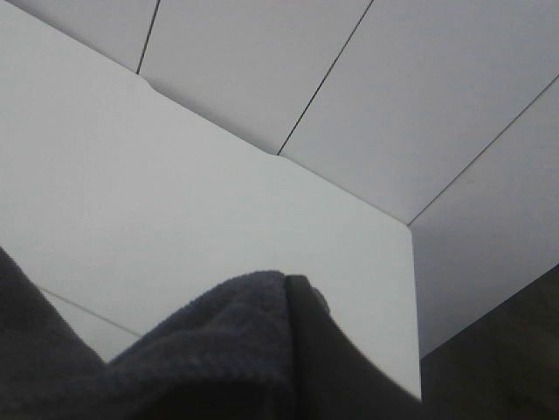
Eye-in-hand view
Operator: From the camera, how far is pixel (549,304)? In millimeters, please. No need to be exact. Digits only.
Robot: 2219
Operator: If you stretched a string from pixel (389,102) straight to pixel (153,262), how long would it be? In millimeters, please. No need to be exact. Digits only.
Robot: 476
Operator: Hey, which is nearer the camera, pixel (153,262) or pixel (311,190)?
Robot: pixel (153,262)
